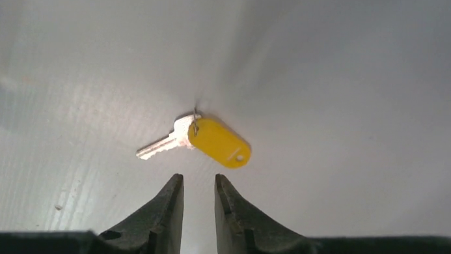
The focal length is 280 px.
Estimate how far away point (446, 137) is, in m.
0.20
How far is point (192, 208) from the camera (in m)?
0.22
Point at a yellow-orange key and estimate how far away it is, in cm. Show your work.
Pixel: (215, 140)
Endpoints: (210, 156), (228, 129)
Size in pixels = sqrt((228 - 210)^2 + (156 - 129)^2) = 32 px
Physical size ≈ 2.1 cm
Distance from the camera = focal length * physical size / size in pixels = 280 * 2.1 / 32 = 18.4 cm
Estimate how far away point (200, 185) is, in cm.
20.9
